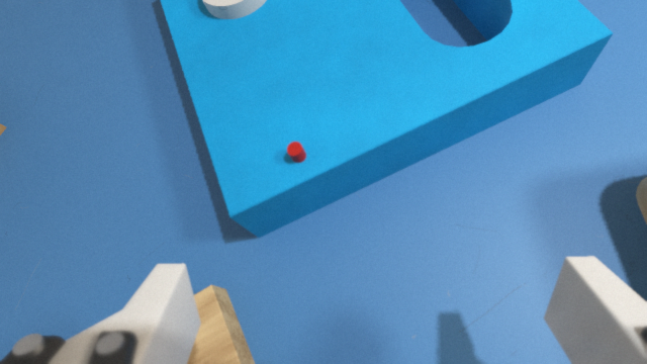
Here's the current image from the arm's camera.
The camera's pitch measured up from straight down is 26 deg.
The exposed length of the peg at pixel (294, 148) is 0.7 centimetres.
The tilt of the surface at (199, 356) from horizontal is 0 deg.
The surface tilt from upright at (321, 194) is 0 deg.
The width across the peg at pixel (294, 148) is 0.6 centimetres.
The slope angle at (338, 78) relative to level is 0 deg.
